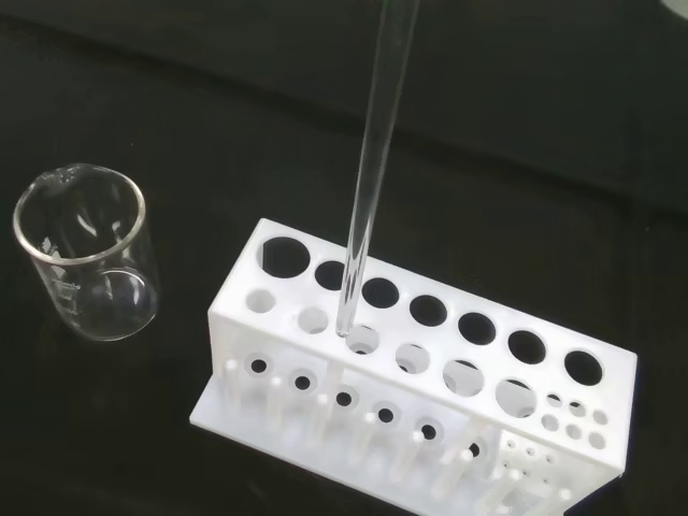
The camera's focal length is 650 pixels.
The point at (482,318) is 8.3 centimeters above the tabletop.
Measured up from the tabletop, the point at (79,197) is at 7.6 centimeters.
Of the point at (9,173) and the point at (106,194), the point at (106,194) is higher.
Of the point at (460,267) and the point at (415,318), the point at (415,318) is higher.
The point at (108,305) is 3.8 centimeters above the tabletop.
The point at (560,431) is 8.8 centimeters above the tabletop.
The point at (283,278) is 7.3 centimeters above the tabletop.
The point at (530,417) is 8.8 centimeters above the tabletop.
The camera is 39.7 centimeters above the tabletop.
